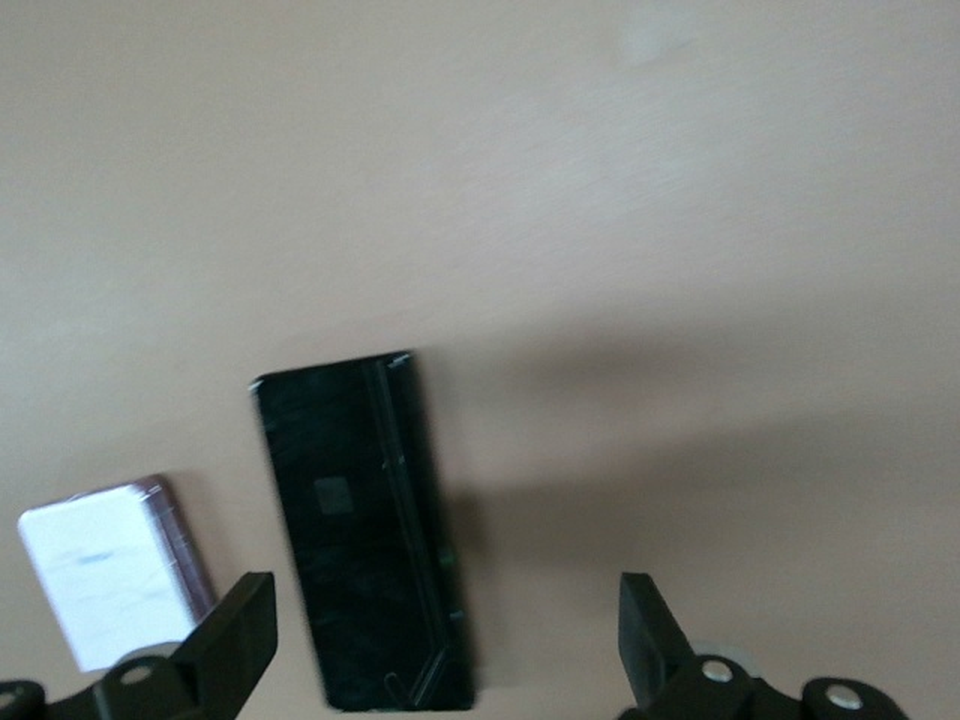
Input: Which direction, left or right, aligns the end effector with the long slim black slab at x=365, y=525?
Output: left
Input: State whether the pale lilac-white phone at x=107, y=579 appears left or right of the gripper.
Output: left
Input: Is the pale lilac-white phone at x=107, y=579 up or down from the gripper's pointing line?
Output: down
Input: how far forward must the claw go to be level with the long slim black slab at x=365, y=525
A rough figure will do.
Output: about 3in
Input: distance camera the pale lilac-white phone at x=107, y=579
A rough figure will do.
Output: about 11in
